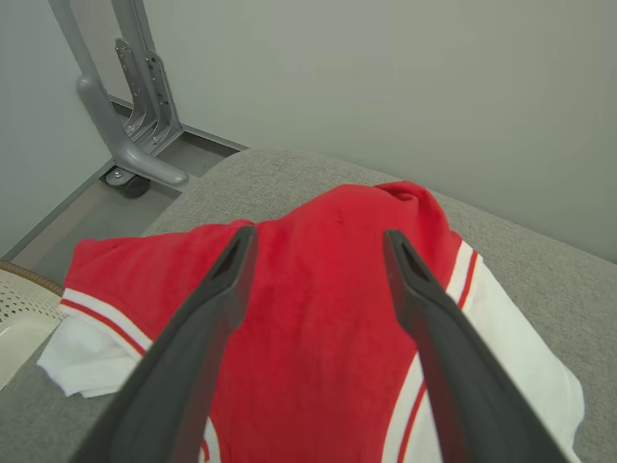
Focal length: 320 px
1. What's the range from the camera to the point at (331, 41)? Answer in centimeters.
I'd estimate 37.8 cm.
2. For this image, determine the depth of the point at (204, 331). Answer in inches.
The point at (204, 331) sits about 3.0 in away.
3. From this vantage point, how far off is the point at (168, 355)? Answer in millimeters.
It's about 69 mm away.
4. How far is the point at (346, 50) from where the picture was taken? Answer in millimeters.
The camera is 386 mm from the point at (346, 50).
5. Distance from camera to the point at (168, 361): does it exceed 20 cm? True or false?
false
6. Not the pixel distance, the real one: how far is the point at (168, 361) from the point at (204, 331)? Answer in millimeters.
Close to 10 mm.
